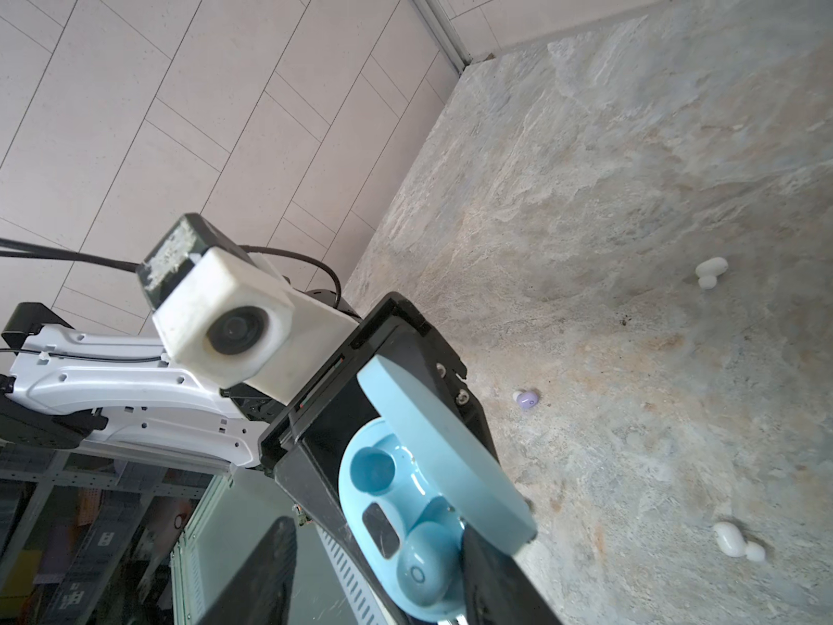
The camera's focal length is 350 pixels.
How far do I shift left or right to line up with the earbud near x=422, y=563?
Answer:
right 15mm
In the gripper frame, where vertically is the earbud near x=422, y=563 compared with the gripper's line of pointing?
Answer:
down 6mm
